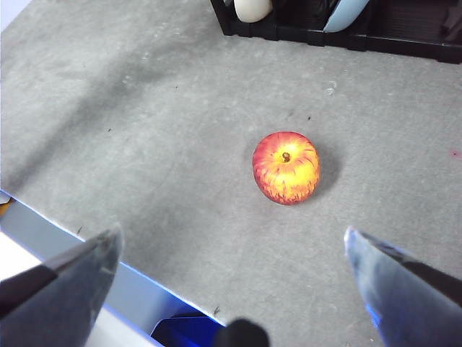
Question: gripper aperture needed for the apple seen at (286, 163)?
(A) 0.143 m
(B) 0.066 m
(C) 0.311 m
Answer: B

